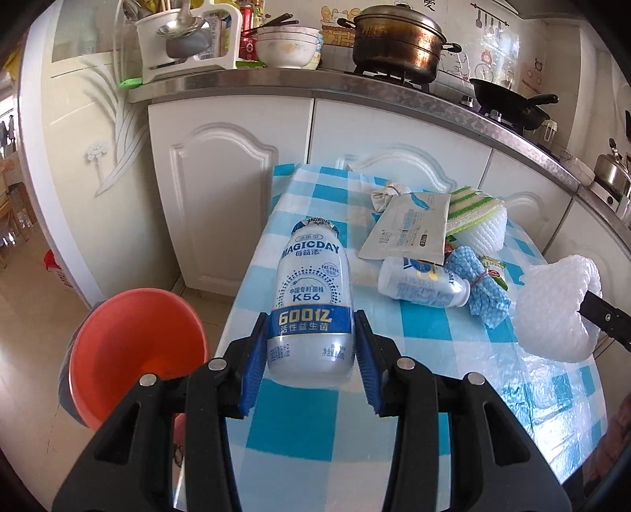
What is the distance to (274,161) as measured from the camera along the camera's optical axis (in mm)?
488

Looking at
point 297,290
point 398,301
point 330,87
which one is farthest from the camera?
point 330,87

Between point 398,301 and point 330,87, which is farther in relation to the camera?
point 330,87

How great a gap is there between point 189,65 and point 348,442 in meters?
0.632

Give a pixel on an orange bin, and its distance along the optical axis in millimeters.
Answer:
[134, 347], 316 millimeters

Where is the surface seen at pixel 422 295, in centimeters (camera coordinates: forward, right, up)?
(20.7, 10.3, -3.5)

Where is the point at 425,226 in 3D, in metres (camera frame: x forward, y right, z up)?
(0.261, 0.133, 0.037)

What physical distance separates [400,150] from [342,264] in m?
0.426

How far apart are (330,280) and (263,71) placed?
0.435 m

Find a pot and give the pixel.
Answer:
(398, 43)

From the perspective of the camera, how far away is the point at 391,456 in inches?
4.66

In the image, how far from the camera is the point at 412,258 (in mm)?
239

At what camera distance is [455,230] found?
26.9 centimetres

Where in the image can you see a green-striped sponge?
(473, 207)

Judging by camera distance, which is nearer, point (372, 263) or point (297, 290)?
point (297, 290)

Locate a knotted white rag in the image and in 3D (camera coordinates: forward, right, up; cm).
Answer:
[385,195], at (34.6, 11.0, 9.3)

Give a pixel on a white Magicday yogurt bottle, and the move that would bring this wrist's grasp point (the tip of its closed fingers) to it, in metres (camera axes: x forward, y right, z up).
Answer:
[310,295], offset (-0.025, 0.000, 0.018)

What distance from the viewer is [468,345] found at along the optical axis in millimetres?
196

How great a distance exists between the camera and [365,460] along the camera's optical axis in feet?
0.383

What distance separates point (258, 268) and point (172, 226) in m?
0.535

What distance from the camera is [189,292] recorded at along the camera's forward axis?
87.7 centimetres

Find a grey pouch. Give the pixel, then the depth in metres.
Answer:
(410, 229), 0.268 metres

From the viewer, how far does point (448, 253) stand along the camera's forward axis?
247 millimetres
